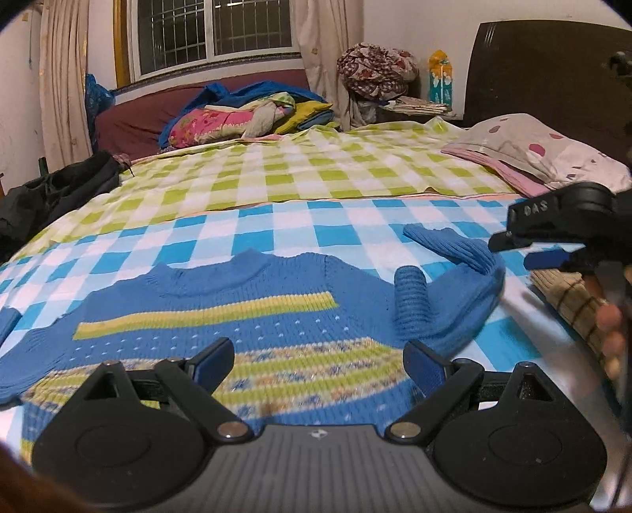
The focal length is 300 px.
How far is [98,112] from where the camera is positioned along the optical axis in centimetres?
148.7

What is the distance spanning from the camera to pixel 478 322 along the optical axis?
0.764ft

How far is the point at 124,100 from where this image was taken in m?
1.565

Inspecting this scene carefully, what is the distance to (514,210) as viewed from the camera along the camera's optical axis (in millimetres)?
163

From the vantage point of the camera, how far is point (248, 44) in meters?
1.670

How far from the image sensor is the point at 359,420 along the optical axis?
0.169 m

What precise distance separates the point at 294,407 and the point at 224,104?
1796 millimetres

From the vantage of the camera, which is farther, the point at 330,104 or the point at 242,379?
the point at 330,104

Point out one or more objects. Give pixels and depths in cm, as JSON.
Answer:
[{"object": "blue-checked bedspread", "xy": [356, 233], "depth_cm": 39.8}]

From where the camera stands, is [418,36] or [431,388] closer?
[431,388]

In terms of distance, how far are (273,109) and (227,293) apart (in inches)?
59.18

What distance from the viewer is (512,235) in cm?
16.9

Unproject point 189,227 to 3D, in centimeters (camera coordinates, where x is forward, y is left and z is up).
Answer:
(42.8, 20.3, 7.3)

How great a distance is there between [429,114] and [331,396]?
1.437 m

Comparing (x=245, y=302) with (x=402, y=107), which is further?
(x=402, y=107)

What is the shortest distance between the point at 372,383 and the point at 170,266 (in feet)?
0.939

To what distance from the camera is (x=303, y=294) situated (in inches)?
11.09

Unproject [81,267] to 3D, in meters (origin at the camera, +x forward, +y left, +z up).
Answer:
(0.346, 0.364, 0.010)
